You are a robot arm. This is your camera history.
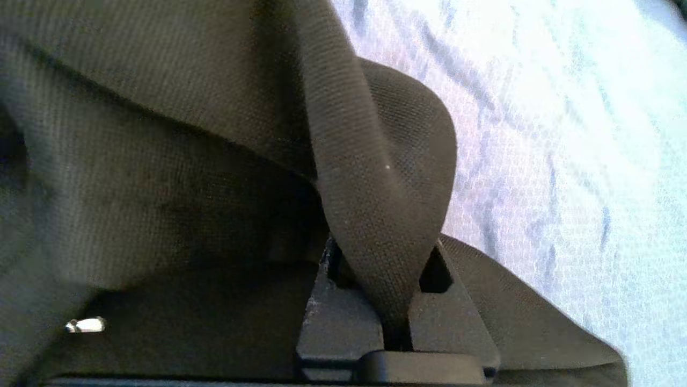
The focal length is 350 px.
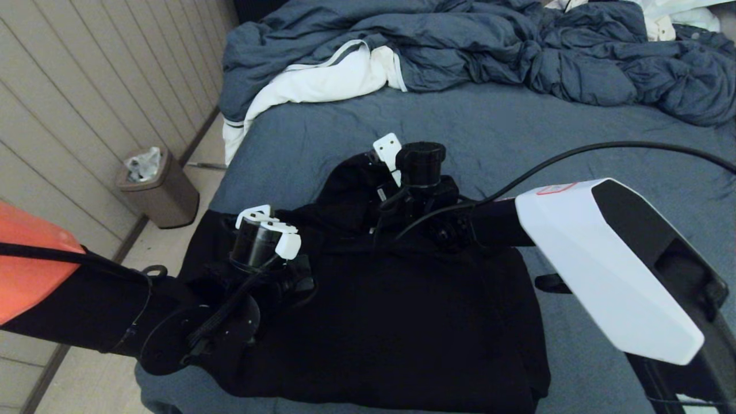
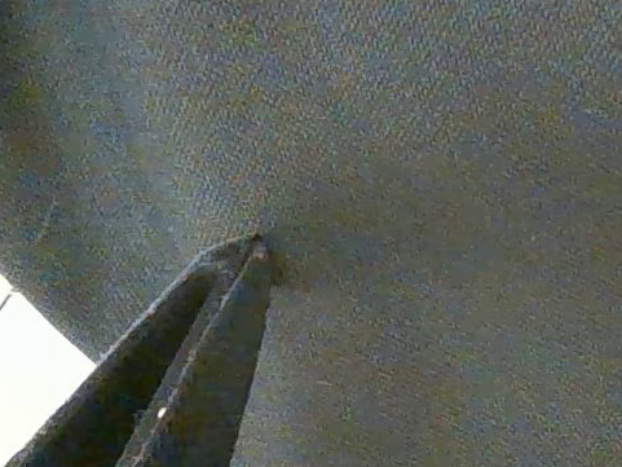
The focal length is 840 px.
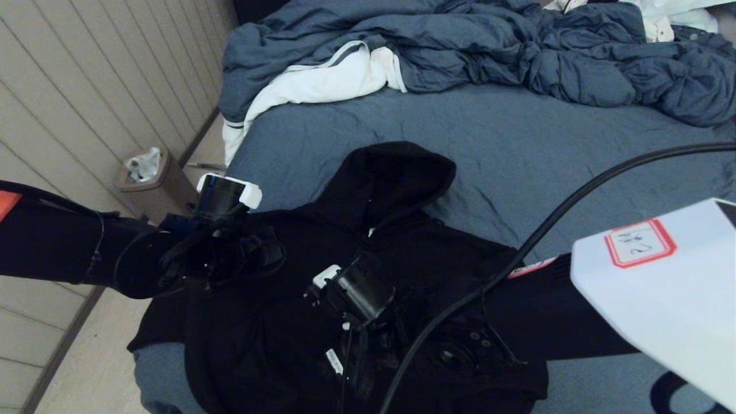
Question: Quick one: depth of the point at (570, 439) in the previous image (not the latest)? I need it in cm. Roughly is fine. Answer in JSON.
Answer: {"answer_cm": 11}

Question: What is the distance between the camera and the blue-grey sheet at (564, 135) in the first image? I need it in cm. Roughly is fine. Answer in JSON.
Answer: {"answer_cm": 28}

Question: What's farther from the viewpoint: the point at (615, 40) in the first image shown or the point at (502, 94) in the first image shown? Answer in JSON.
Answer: {"answer": "point at (615, 40) in the first image shown"}

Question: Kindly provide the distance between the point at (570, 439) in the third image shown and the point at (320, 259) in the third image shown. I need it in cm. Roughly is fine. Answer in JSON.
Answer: {"answer_cm": 4}

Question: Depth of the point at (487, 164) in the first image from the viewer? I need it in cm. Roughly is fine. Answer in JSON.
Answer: {"answer_cm": 24}

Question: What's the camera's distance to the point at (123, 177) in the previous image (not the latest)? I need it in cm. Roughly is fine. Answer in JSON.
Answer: {"answer_cm": 13}

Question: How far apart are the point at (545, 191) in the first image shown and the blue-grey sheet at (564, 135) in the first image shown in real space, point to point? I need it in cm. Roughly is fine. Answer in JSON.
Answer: {"answer_cm": 6}

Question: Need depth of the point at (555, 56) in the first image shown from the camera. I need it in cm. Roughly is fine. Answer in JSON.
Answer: {"answer_cm": 30}

